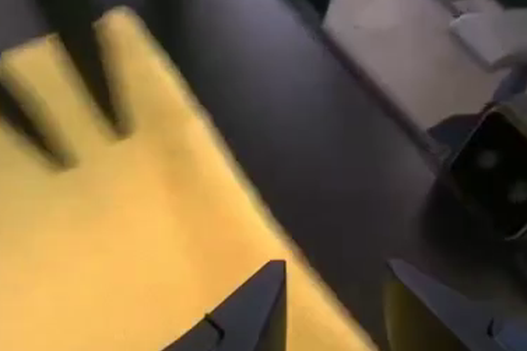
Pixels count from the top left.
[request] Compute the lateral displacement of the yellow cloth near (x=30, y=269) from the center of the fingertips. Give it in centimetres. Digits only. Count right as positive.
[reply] -9.4
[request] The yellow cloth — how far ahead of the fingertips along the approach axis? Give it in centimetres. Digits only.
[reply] 3.0
